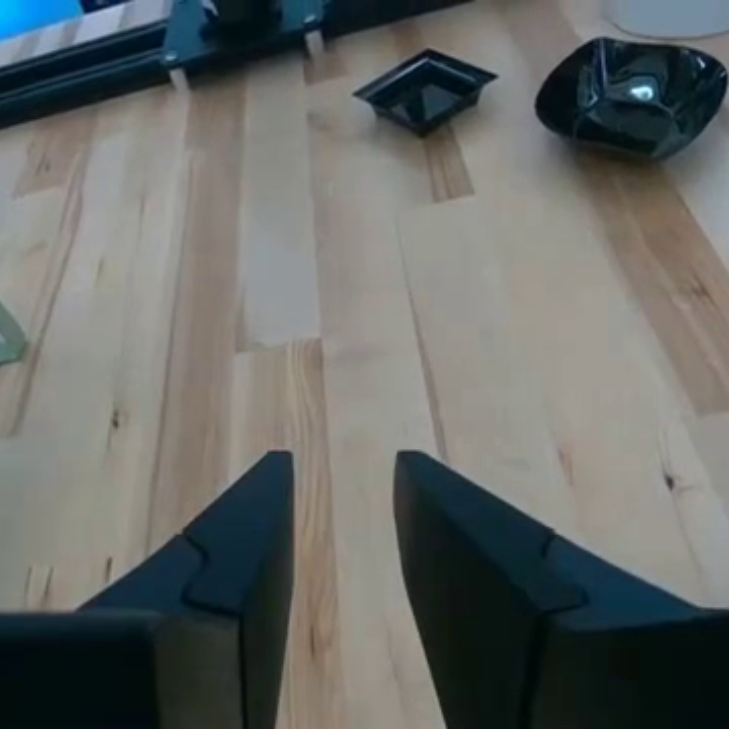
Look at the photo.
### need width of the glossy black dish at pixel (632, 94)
About 3.2 inches

